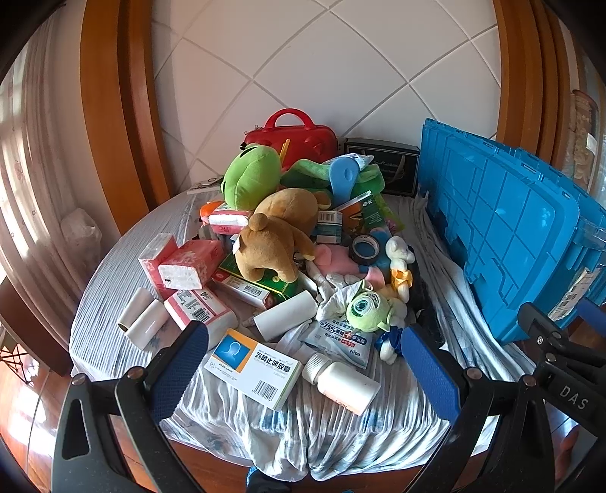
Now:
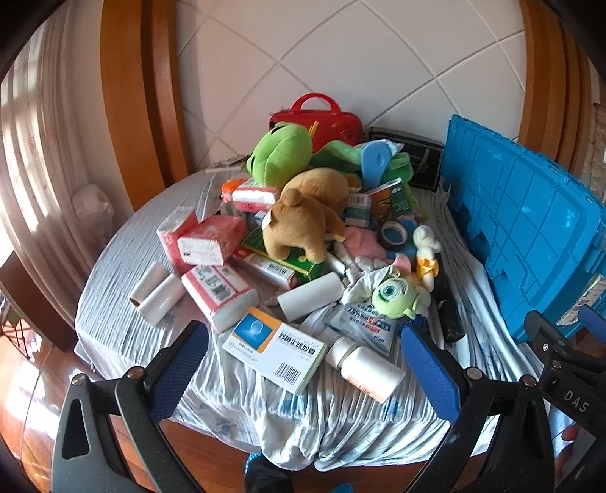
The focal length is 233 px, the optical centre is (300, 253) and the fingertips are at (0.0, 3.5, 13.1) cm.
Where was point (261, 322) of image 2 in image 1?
[239, 343]
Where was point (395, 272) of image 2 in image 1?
[367, 286]
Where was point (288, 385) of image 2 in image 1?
[266, 402]
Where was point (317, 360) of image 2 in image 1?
[293, 377]
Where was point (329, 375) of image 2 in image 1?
[307, 390]
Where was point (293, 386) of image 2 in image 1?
[270, 402]
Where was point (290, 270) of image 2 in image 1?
[265, 290]
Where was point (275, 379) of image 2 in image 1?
[255, 397]
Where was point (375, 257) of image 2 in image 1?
[347, 273]
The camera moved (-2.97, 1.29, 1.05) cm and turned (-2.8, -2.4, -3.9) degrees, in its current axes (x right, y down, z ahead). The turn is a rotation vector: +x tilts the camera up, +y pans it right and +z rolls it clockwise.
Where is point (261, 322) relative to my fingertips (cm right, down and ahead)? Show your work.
Same point in image 1: (239, 343)
Lens distortion: too large to triangulate
Depth ~ 31.6 cm
Right of the camera ~ -5.6 cm
Down from the camera ~ 9.7 cm
Offset = (right, down, depth) - fingertips = (-5.6, 9.7, 31.6) - (0.0, 3.5, 13.1) = (-5.6, 6.2, 18.5) cm
Between the fingers? no
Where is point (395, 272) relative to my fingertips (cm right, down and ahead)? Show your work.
Same point in image 1: (367, 286)
Lens distortion: too large to triangulate
Depth ~ 34.1 cm
Right of the camera ~ 14.7 cm
Down from the camera ~ 3.0 cm
Offset = (right, down, depth) - fingertips = (14.7, 3.0, 34.1) - (0.0, 3.5, 13.1) = (14.7, -0.5, 21.0) cm
Between the fingers? no
